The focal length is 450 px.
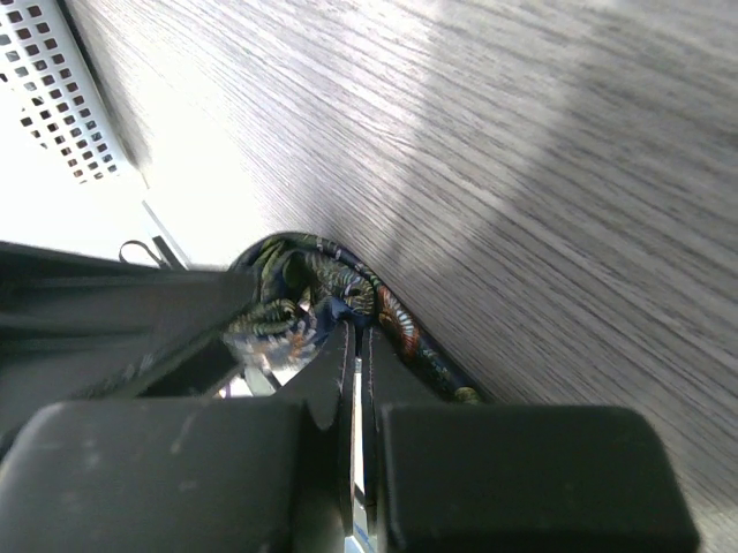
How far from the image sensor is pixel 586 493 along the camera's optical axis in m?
0.03

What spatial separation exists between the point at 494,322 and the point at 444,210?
28 millimetres

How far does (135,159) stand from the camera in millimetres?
415

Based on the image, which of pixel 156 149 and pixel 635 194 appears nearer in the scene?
pixel 635 194

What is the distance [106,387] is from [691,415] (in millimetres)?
129

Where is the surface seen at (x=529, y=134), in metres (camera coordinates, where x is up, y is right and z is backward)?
(0.023, 0.026, -0.073)

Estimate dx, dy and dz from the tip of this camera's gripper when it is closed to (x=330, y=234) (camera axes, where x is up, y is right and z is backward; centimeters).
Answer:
(3.2, -1.1, -0.4)

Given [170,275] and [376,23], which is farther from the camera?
[170,275]

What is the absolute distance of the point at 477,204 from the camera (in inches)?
3.54

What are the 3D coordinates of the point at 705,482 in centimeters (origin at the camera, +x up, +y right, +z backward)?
(-3.6, 5.8, -7.8)

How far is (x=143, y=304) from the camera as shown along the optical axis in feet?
0.44

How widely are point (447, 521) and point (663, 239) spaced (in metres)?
0.05

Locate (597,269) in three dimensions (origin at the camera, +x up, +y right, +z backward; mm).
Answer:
(1, 38, -75)

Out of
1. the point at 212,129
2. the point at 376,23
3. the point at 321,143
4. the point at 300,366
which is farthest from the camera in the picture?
the point at 212,129

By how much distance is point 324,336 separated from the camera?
14.4cm

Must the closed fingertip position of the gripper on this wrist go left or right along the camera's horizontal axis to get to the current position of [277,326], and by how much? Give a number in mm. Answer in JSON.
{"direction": "left", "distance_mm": 27}

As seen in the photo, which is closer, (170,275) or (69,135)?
(170,275)

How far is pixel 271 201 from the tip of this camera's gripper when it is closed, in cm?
7.0

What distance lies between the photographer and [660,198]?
0.201ft

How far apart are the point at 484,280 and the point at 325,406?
0.147 ft

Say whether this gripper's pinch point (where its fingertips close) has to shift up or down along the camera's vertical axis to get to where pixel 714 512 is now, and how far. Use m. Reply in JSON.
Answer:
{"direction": "down", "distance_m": 0.024}

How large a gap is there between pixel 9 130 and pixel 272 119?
1.012ft

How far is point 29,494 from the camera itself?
1.21 inches

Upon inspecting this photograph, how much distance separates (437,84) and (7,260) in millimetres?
128

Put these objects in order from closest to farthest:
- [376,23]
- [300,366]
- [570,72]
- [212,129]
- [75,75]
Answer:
[570,72] → [376,23] → [300,366] → [212,129] → [75,75]

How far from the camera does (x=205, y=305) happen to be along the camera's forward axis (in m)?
0.14

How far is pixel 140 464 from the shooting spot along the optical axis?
0.03 m
